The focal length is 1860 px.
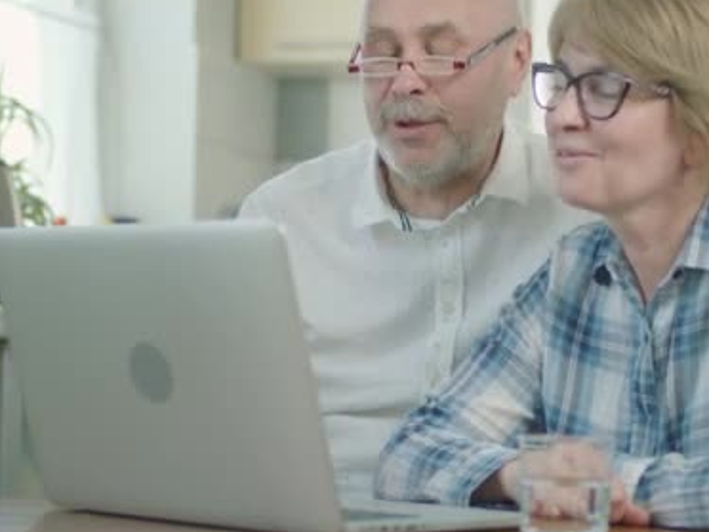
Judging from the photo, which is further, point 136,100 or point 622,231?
point 136,100

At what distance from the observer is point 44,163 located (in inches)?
164

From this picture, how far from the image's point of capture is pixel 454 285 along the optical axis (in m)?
2.07

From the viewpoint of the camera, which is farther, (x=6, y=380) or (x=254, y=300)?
(x=6, y=380)

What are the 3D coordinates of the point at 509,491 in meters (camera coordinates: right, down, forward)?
(0.13, 0.18, 1.51)

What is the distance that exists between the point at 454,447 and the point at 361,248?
1.90 feet

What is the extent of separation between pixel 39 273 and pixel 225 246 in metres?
0.25

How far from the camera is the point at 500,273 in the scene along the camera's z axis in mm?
2072

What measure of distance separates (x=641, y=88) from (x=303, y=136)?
3353 millimetres

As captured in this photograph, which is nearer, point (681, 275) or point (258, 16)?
point (681, 275)

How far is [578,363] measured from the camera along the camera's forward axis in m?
1.67

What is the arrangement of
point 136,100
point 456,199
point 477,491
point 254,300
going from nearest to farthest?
point 254,300
point 477,491
point 456,199
point 136,100

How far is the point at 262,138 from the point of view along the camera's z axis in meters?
4.79

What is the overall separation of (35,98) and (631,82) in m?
2.77

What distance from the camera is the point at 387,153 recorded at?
2081 millimetres

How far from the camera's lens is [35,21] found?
4.14 m

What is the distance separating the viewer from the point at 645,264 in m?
1.64

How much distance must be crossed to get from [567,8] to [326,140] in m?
3.28

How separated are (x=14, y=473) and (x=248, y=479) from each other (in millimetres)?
1208

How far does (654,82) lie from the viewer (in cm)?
156

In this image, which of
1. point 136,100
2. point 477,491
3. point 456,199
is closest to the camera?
point 477,491

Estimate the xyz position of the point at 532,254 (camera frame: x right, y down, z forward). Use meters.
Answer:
(0.20, -0.01, 2.08)

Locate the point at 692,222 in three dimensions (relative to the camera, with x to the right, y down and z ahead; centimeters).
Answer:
(29, -4, 161)
